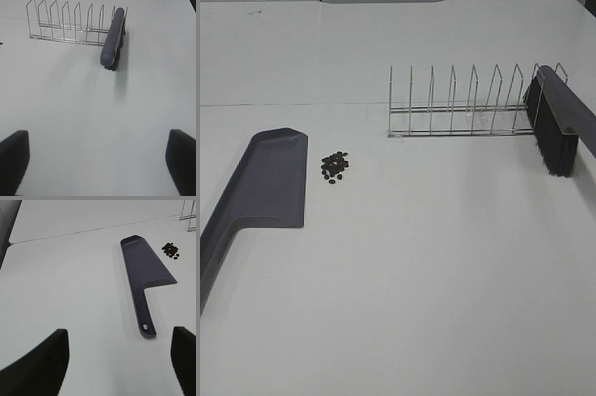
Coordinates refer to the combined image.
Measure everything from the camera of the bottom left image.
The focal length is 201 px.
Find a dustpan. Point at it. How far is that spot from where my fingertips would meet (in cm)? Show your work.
Where the fingertips would meet: at (118, 341), depth ≈ 12.1 cm
Dustpan: at (146, 275), depth ≈ 51.2 cm
Ahead = object depth - fingertip depth = 51.2 - 12.1 = 39.1 cm
Right of the fingertips ≈ 7.0 cm
Down from the fingertips ≈ -6.6 cm
Distance = √(ahead² + right² + down²) = √(39.1² + 7.0² + (-6.6)²) = 40.3 cm
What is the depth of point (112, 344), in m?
0.402
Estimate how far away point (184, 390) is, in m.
0.104
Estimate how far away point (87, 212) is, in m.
0.758
